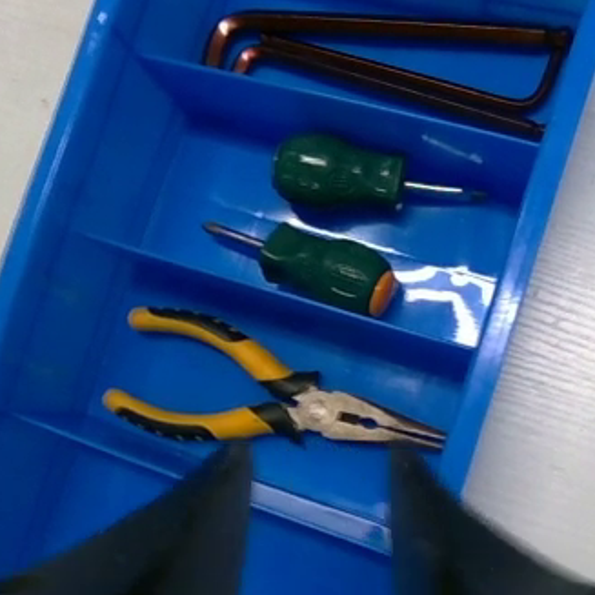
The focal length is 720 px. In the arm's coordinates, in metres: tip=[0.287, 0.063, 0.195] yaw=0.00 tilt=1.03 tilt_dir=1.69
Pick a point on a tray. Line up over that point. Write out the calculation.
Tray: at (530, 246)
Where the gripper would land: (411, 463)
Gap right in the image ≈ 0.050 m
Gap up in the image ≈ 0.073 m
Image right, in the arm's axes = (cos(yaw), sin(yaw)) = (cos(0.00), sin(0.00)) = (1.000, 0.000)
Image up, in the arm's axes = (-sin(yaw), cos(yaw)) = (0.000, 1.000)
Move = gap right · image right + gap up · image up = 0.050 · (1.000, 0.000) + 0.073 · (0.000, 1.000) = (0.050, 0.073) m
Target = tip + move = (0.287, 0.063) + (0.050, 0.073) = (0.337, 0.136) m
Length of the move = √(0.050² + 0.073²) = 0.088 m
Already lined up (within 0.02 m)? 0.088 ≥ 0.02, so no
